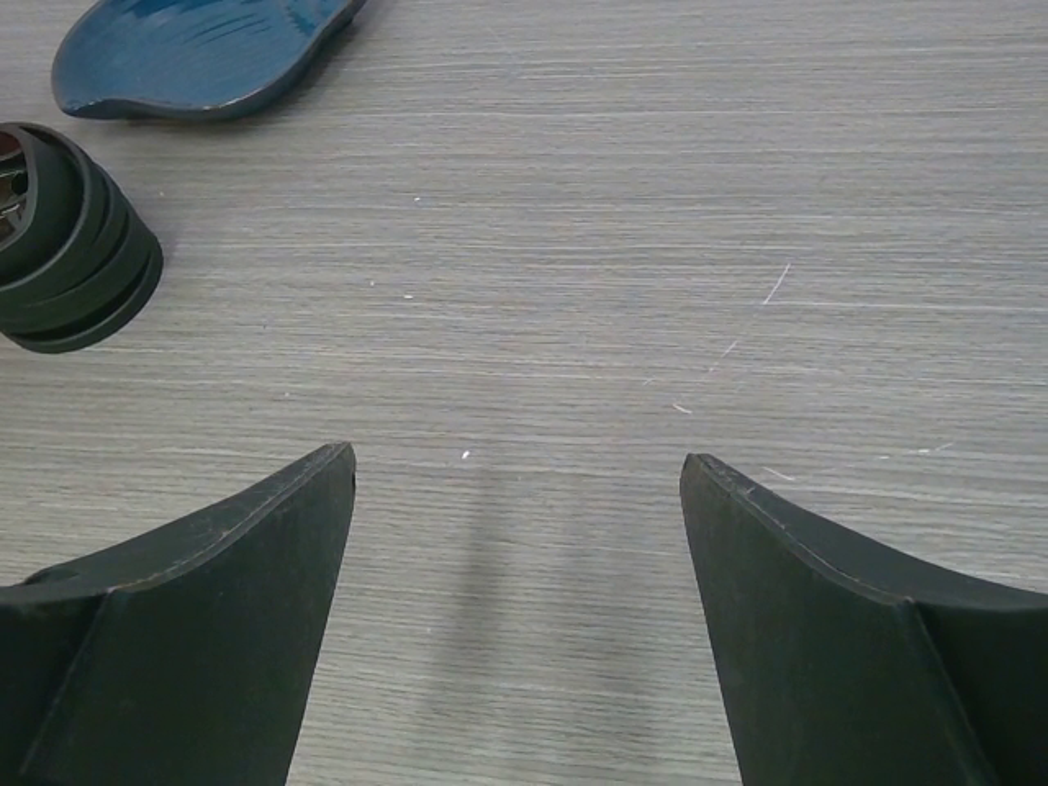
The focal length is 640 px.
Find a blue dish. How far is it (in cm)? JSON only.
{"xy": [140, 58], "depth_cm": 40.3}
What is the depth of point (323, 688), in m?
0.241
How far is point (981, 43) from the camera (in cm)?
36.4
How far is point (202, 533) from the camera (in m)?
0.092
